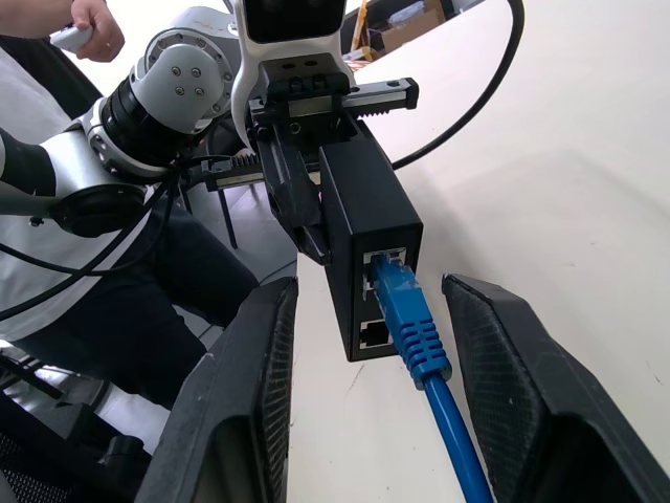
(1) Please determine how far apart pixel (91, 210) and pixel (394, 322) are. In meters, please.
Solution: 0.255
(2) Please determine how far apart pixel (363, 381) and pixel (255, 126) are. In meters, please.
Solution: 0.140
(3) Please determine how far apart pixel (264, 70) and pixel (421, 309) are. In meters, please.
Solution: 0.119
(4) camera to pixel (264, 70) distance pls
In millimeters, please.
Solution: 166
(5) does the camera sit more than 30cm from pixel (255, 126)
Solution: no
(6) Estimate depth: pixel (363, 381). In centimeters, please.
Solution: 22.0
